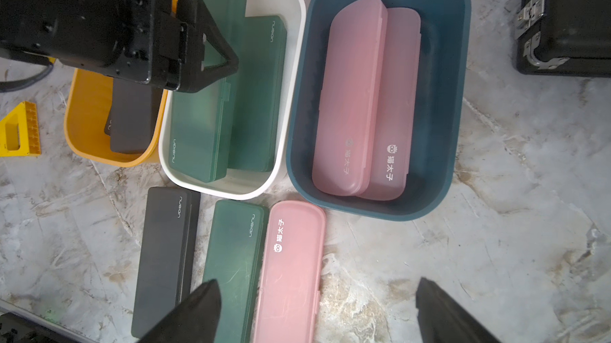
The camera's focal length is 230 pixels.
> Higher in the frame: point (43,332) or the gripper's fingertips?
the gripper's fingertips
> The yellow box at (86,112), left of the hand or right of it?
left
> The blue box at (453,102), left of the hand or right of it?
right
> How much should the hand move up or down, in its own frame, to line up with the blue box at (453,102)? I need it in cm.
4.0 centimeters up
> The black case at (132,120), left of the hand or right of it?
left
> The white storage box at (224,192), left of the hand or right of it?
left
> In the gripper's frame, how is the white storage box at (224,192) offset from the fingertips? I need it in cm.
11.0 centimeters to the left; 5.6 centimeters down; 15.7 centimeters forward
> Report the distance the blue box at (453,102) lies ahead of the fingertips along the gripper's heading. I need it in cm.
15.8 centimeters
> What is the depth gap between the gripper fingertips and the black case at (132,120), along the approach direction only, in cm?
23.7 centimeters
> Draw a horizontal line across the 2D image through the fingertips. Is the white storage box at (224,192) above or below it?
above
